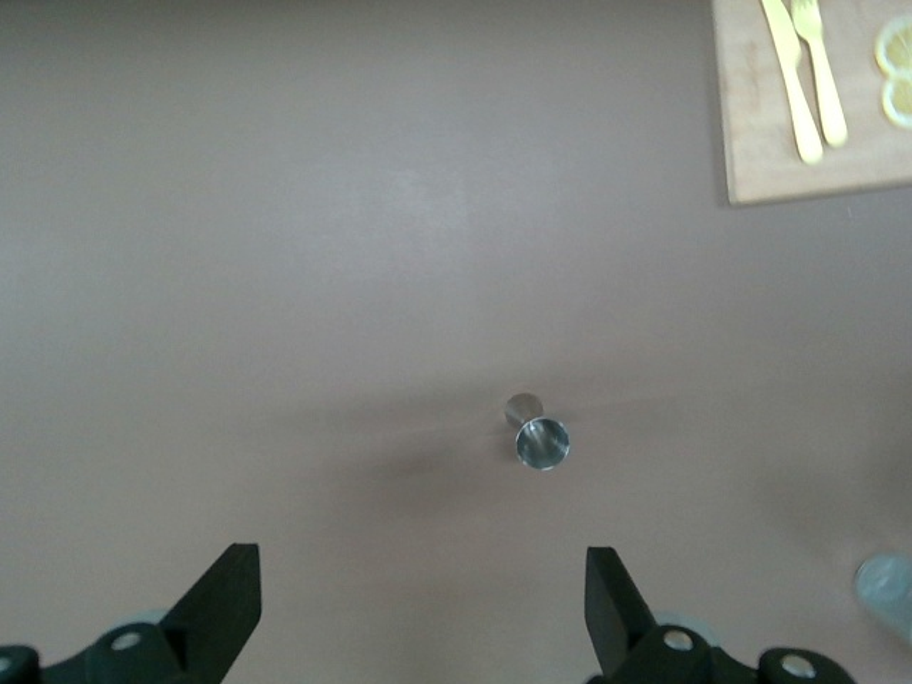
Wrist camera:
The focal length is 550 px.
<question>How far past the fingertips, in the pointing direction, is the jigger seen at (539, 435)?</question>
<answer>about 334 mm</answer>
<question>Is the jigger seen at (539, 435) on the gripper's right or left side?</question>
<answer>right</answer>
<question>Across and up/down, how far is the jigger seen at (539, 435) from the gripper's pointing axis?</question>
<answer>80 mm to the right; 47 mm down</answer>
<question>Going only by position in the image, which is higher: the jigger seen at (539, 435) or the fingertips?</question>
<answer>the jigger seen at (539, 435)</answer>
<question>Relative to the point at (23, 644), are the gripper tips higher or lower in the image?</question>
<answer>higher</answer>
